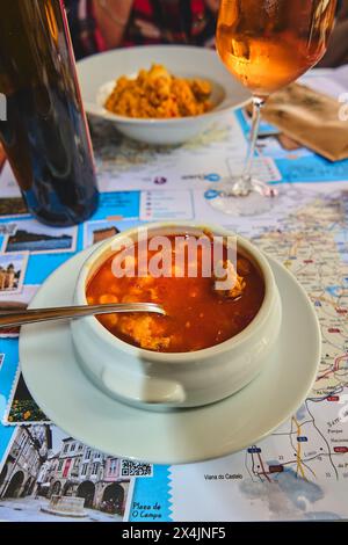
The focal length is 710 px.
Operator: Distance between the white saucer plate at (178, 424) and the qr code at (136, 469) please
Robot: roughly 3.8 cm
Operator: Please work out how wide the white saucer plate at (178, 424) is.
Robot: roughly 17.2 cm
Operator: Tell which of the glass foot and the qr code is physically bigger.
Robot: the glass foot
